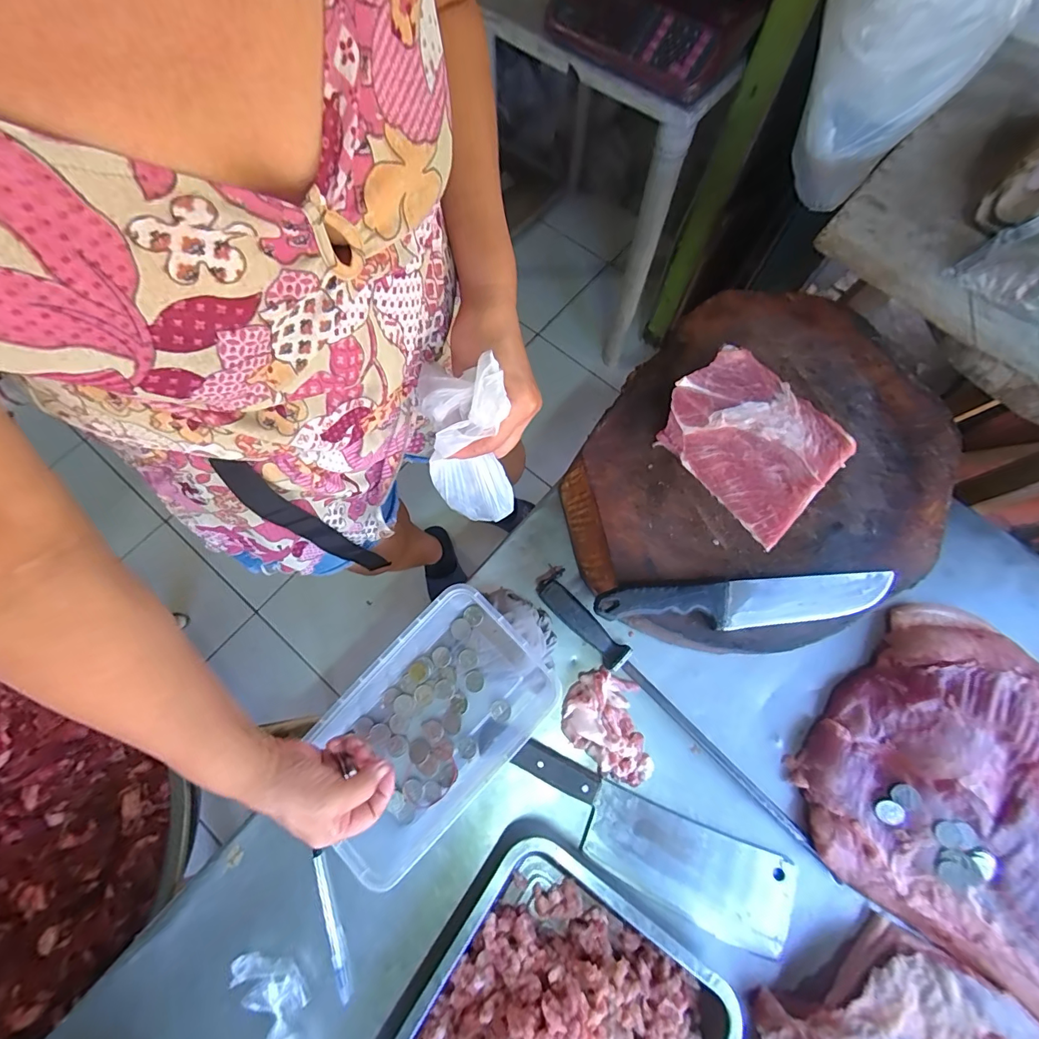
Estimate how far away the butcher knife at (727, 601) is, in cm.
45.1
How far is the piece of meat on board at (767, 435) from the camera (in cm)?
47.4
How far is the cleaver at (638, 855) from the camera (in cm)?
47.0
